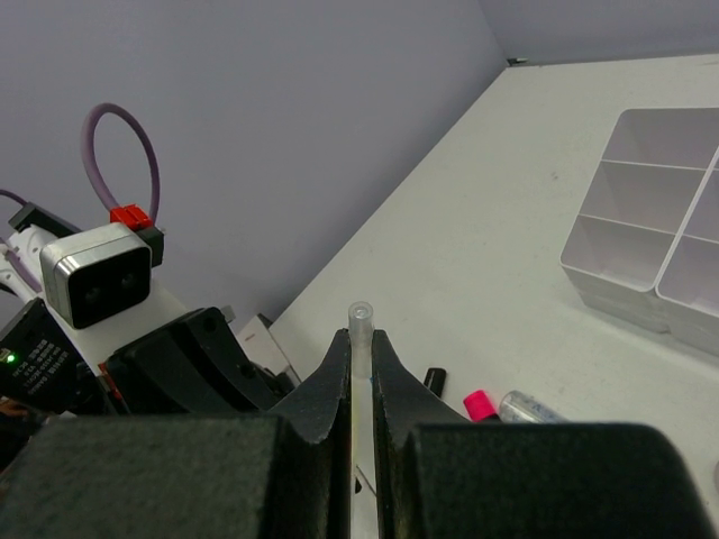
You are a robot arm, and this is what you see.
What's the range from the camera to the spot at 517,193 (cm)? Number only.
63.8
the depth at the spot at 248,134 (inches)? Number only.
29.0
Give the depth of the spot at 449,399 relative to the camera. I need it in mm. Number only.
497
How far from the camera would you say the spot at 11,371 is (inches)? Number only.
11.4
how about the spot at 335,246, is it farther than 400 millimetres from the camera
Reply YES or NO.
YES
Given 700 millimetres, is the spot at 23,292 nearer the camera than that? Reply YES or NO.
YES
